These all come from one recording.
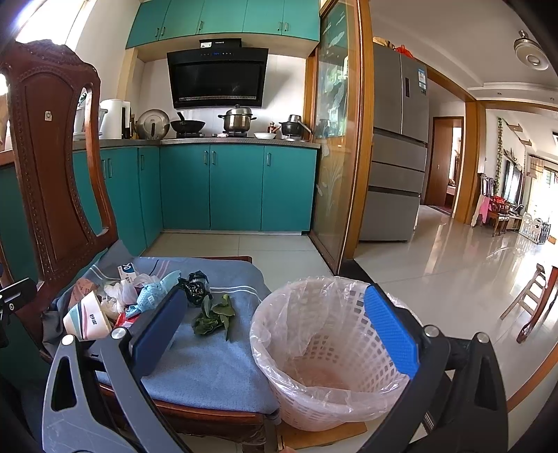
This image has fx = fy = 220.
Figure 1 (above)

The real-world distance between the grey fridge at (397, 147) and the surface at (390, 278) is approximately 3.5 feet.
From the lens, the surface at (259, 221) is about 5.8 feet away.
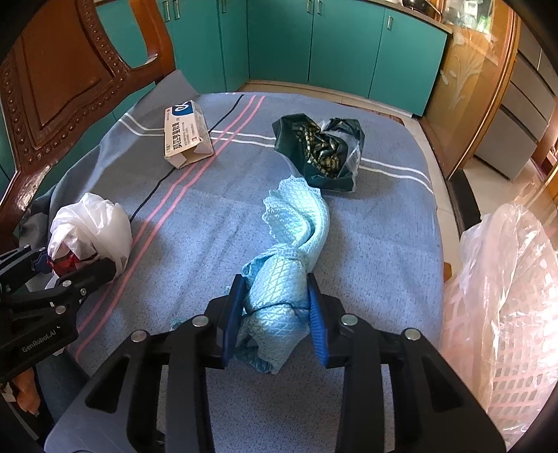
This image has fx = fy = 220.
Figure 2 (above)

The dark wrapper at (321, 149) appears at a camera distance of 0.5 feet.
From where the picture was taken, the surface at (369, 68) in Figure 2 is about 3.2 feet away.
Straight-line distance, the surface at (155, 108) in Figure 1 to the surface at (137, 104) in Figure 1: 0.8 feet.
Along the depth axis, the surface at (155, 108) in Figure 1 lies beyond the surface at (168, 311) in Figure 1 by 5.3 feet.
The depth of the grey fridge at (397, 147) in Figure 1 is 4.9 feet.
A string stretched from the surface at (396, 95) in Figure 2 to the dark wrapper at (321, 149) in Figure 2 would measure 4.8 feet.
